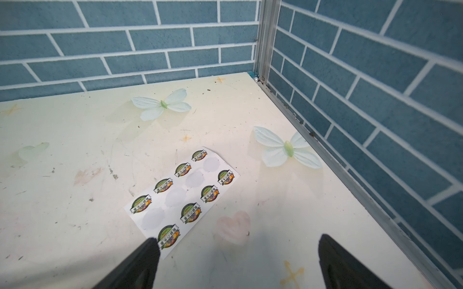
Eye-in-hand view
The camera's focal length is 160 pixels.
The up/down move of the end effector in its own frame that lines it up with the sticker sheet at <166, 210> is 5 cm down.
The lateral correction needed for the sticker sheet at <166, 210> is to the left.
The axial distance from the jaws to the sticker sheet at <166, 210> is 7 cm.
